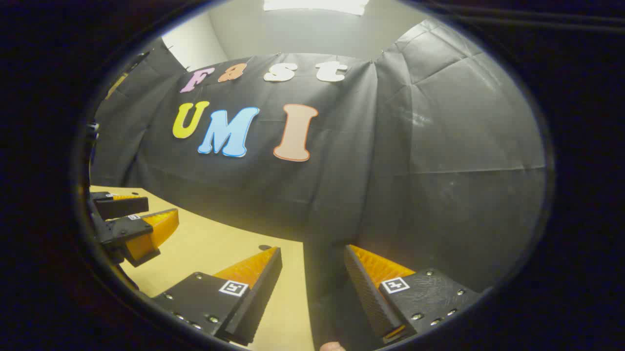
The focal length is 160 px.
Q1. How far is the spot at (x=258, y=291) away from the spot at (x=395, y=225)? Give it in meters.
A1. 0.447 metres

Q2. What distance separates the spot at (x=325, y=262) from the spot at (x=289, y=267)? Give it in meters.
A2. 0.217 metres

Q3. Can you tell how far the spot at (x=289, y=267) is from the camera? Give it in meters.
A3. 0.368 metres

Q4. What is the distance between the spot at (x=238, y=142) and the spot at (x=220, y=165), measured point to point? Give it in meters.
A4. 0.152 metres

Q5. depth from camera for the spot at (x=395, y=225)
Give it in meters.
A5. 0.406 metres

